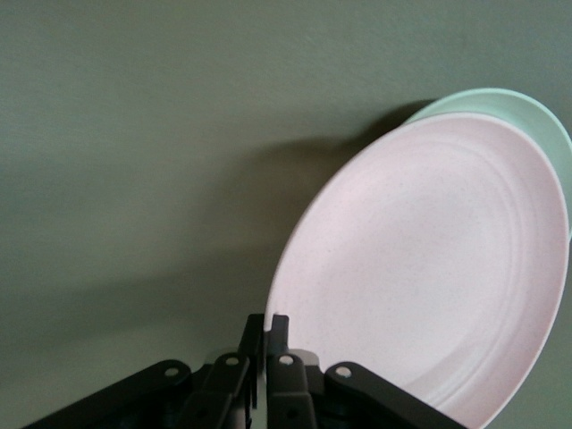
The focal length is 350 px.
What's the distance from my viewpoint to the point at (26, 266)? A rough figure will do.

Around 21 cm

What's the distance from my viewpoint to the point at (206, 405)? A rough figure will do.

Around 9 cm

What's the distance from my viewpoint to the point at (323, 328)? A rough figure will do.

Around 18 cm

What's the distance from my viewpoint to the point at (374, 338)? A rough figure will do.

Around 20 cm

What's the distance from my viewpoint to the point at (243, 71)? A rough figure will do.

Around 21 cm

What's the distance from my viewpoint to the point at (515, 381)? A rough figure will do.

Around 22 cm

